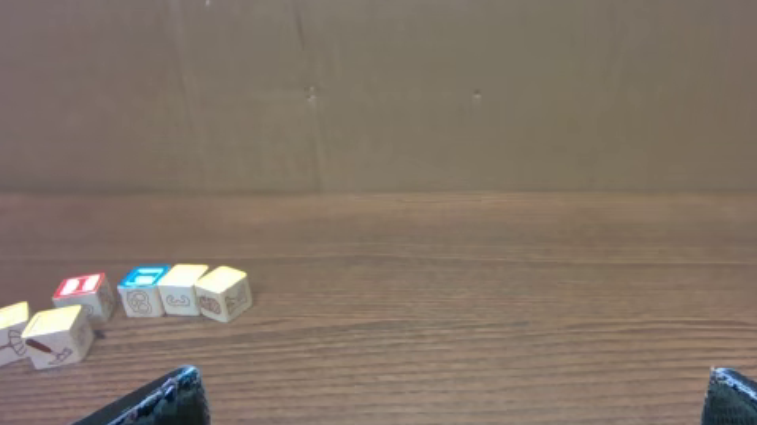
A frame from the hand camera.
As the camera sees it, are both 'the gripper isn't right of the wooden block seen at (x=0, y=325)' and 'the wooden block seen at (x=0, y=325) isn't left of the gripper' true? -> no
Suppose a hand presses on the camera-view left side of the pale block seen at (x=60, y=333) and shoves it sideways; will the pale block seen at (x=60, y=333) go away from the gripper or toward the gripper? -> toward the gripper
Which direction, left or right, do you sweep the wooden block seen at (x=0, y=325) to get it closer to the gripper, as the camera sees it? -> right
